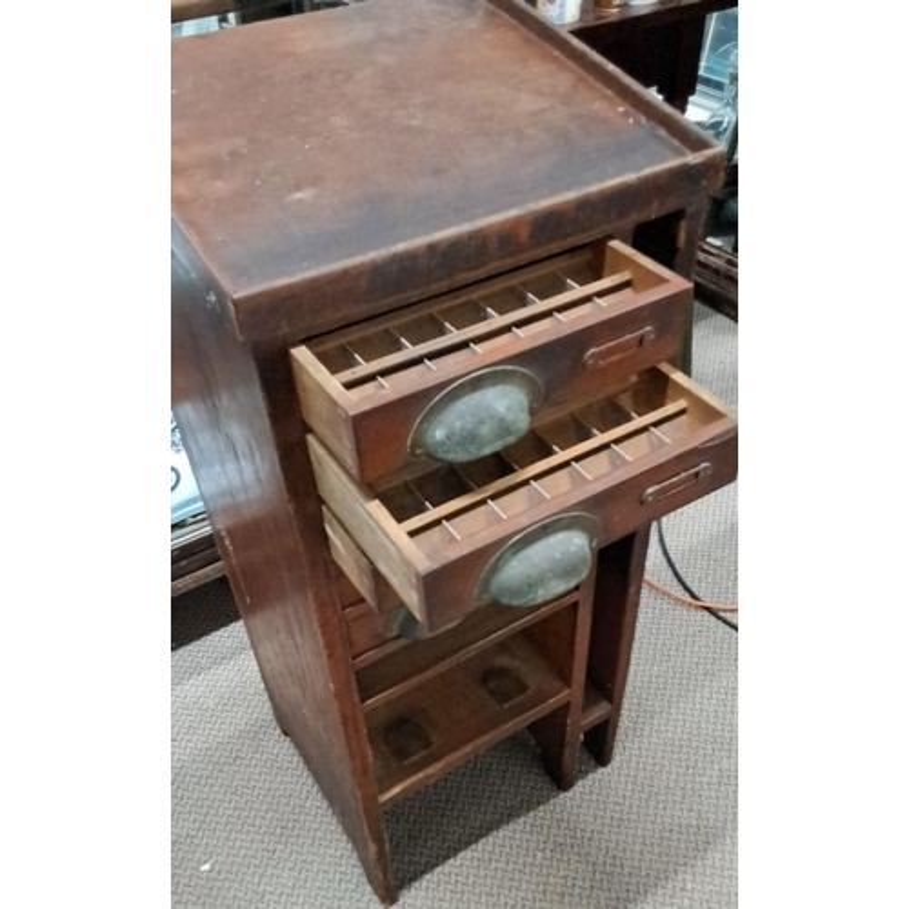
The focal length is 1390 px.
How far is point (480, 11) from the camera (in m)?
1.45
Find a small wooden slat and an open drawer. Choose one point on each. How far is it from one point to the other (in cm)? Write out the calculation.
Small wooden slat: at (484, 329), depth ≈ 120.8 cm
Open drawer: at (537, 499), depth ≈ 122.3 cm
Gap across the image ≈ 15.4 cm
Depth gap = 122.3 − 120.8 = 1.5 cm
Total distance = √(gap across the image² + depth gap²) = √(15.4² + 1.5²) = 15.5 cm
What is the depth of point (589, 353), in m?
1.22
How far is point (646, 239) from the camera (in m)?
1.34
